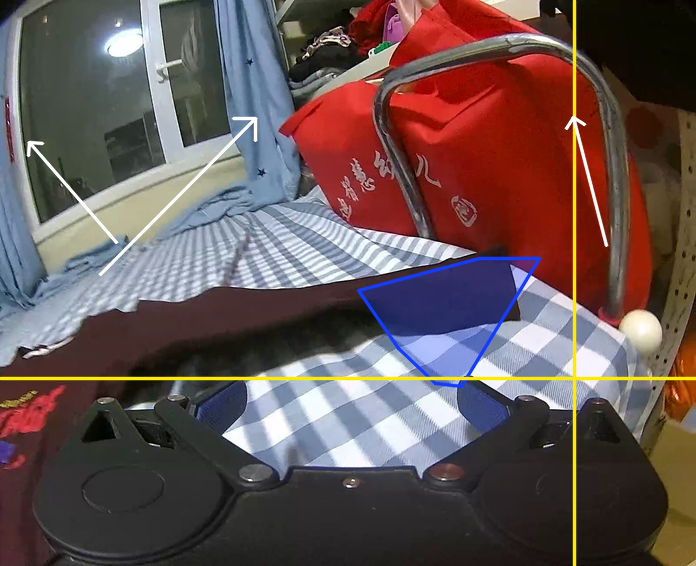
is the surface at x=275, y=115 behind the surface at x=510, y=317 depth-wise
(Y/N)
Y
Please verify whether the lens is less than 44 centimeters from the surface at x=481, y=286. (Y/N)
Y
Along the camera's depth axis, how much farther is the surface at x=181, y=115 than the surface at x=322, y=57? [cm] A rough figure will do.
30 centimeters
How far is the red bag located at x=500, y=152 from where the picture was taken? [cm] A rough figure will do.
23 centimeters
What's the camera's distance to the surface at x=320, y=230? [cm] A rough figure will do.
55 centimeters
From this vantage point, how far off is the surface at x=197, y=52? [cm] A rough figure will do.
107 centimeters
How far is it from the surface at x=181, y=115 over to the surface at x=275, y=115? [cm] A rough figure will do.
56 centimeters
